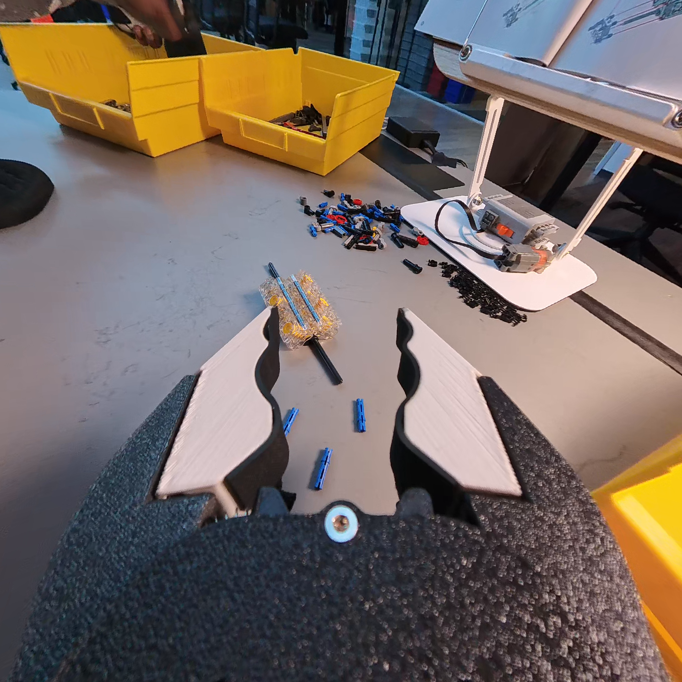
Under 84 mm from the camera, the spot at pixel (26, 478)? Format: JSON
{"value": false}

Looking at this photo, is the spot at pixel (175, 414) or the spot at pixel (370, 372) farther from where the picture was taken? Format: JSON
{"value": "spot at pixel (370, 372)"}

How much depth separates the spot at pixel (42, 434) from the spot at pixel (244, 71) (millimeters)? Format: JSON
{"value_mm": 295}

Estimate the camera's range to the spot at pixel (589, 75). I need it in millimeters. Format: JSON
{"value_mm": 217}

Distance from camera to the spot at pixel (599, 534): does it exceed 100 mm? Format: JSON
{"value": false}

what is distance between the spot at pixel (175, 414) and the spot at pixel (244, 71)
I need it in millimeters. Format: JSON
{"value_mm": 608}

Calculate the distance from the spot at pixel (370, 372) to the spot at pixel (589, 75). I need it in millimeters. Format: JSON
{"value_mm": 281}

